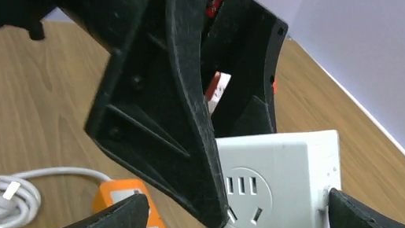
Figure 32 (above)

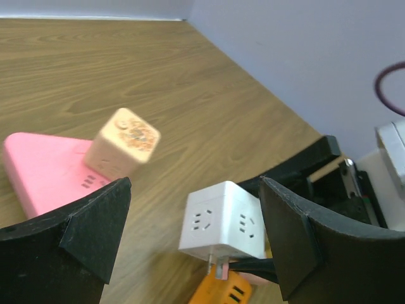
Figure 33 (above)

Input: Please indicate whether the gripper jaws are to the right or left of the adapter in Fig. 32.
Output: left
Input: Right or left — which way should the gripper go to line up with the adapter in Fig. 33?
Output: left
